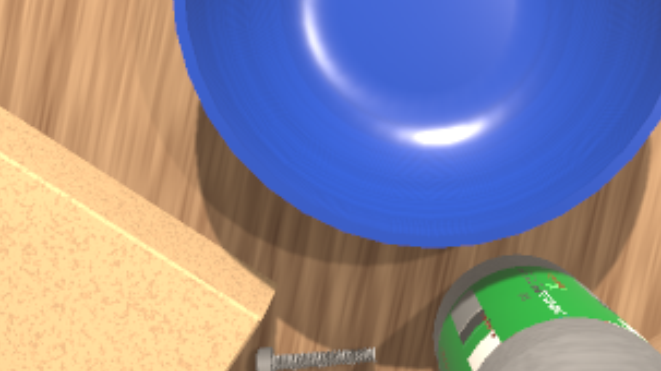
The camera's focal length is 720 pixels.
In camera coordinates, the bolt near (306, 361) has a depth of nine inches.
The spot at pixel (46, 62) sits deeper in the scene than the spot at pixel (529, 343), by three inches.
The distance between the camera and the spot at pixel (83, 184) comes out to eight inches.
The camera sees the spot at pixel (529, 105) at a depth of eight inches.
